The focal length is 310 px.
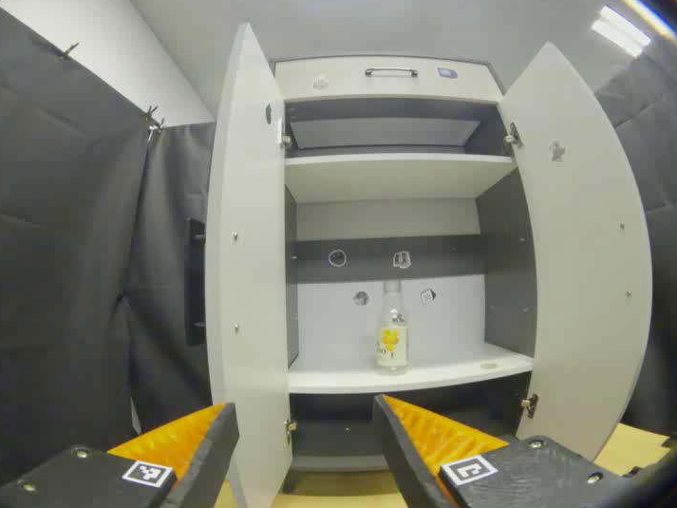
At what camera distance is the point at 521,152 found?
51.9 cm

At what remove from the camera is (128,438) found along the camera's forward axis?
719 mm

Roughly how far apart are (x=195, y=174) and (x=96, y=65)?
128.3cm

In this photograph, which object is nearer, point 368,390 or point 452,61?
point 368,390

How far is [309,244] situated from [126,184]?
0.843 m

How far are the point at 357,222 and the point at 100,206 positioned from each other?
0.913 m

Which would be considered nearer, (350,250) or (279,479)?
(279,479)

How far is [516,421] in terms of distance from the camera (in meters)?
0.488

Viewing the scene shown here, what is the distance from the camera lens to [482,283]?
2.634ft

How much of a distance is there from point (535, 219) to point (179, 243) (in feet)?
3.631

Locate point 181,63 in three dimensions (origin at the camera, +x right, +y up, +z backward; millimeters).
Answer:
(-1404, 2047, -2027)

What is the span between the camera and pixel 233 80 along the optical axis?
0.255m

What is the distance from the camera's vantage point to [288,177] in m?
0.638

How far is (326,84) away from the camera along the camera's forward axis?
574mm

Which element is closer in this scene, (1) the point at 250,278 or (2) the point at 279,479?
(1) the point at 250,278

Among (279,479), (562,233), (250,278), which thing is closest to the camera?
(250,278)

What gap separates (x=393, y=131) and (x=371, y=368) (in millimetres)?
658

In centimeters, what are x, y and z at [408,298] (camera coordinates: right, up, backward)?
(19.3, -13.7, -80.6)

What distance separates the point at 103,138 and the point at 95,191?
0.268 m

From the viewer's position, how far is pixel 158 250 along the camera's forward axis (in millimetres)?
1000

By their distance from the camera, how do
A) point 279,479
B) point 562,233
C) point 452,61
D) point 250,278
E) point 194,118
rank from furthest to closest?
point 194,118 → point 452,61 → point 562,233 → point 279,479 → point 250,278

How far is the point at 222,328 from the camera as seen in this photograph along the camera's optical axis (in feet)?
0.727

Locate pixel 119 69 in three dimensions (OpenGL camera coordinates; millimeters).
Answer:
(-1432, 1431, -1275)
